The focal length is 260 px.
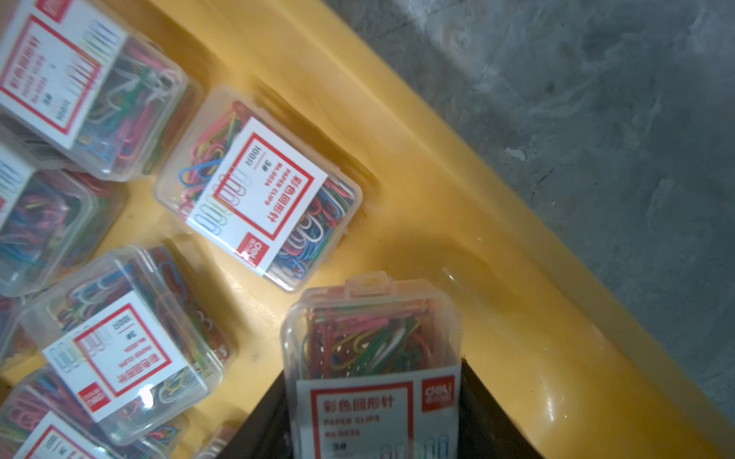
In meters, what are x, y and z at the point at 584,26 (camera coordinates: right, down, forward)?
(0.103, -0.091, 0.125)

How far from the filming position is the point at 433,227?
130mm

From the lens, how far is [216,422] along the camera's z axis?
0.138 metres

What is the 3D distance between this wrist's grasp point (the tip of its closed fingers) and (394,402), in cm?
3.2

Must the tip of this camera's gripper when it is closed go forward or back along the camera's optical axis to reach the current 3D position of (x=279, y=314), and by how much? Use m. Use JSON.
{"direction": "forward", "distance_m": 0.037}

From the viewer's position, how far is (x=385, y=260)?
0.432 ft

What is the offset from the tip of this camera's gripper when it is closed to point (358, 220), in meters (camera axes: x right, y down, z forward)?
(-0.008, -0.054, 0.033)

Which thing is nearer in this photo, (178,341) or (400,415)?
(400,415)

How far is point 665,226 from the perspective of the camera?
0.463 feet

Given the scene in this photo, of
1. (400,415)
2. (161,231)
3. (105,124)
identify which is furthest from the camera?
(161,231)

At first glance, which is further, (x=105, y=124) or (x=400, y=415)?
(x=105, y=124)

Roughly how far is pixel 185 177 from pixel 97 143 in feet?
0.111

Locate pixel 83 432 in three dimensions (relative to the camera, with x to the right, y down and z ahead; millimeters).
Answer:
(-124, 81, 110)

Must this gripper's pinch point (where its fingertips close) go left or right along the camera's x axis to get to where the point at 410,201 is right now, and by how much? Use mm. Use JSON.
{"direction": "right", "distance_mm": 18}

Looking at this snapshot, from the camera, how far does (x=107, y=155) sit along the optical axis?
101 millimetres

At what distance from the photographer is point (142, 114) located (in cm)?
10.1

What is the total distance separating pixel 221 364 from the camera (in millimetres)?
118

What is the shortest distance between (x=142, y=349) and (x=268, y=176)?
8.3cm

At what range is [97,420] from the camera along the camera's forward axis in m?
0.108

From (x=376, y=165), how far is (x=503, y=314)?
98mm

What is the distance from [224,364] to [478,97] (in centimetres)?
17.1

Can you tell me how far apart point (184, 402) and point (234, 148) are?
0.103m

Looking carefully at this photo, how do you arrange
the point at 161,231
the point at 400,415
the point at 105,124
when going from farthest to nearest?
the point at 161,231
the point at 105,124
the point at 400,415

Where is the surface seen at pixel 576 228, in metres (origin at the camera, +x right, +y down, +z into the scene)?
(0.110, 0.000, 0.139)

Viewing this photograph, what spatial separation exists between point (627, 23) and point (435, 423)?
0.187 metres

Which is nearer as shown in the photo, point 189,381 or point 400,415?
point 400,415

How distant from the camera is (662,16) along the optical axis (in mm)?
126
